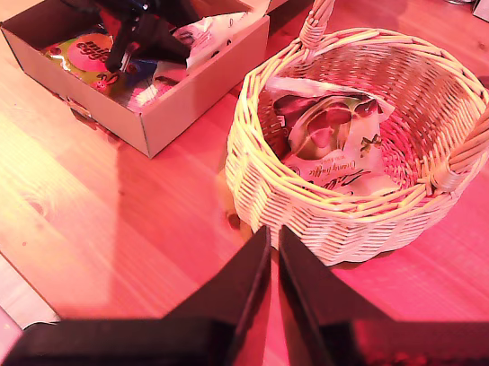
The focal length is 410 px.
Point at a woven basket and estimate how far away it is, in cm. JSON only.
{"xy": [333, 222], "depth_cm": 28.2}
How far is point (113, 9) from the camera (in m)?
0.377
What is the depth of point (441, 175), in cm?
27.0
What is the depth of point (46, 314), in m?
0.322
